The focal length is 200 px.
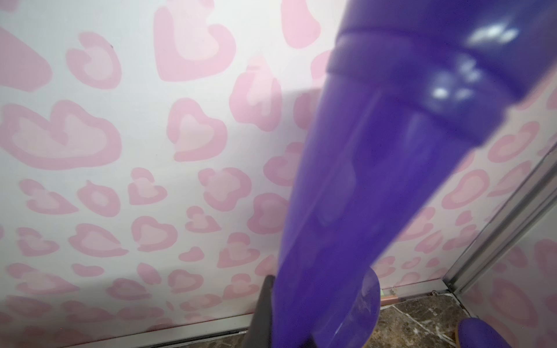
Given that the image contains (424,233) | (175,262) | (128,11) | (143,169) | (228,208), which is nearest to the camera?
(128,11)

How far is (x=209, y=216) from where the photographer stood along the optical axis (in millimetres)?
260

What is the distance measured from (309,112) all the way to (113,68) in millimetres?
178

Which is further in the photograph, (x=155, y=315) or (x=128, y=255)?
(x=155, y=315)

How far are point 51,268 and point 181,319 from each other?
226 mm

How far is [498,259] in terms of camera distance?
0.36m

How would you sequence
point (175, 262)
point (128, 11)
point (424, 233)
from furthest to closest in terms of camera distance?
point (424, 233) > point (175, 262) > point (128, 11)

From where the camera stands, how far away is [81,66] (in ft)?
0.52

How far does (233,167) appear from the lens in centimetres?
22.6

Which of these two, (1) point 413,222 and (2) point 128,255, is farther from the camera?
(1) point 413,222

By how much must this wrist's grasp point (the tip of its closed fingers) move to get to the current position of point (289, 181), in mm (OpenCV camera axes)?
(16, -43, 151)

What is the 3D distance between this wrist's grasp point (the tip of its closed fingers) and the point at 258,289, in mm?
316

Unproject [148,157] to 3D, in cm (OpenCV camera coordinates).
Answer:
(-13.6, -1.7, 20.6)

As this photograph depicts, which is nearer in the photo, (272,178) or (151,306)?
(272,178)

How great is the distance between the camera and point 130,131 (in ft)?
0.62

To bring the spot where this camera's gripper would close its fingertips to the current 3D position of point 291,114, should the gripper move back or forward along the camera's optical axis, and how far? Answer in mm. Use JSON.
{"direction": "forward", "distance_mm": 107}

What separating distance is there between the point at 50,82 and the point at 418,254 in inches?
22.09

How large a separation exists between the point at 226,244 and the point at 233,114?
183 millimetres

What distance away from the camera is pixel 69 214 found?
8.97 inches

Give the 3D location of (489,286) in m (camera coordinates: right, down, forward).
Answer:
(0.425, 0.208, 0.386)

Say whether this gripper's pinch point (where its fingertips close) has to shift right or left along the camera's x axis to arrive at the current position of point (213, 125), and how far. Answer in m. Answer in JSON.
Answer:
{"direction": "left", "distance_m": 0.065}

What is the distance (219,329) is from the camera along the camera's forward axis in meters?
0.38

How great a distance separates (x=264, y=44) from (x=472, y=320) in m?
0.52

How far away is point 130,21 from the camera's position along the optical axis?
14.9 cm

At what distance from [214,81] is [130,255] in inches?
10.16

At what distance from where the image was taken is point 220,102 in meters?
0.19

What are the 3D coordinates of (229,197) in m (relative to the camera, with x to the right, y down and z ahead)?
(-0.060, 0.026, 0.247)
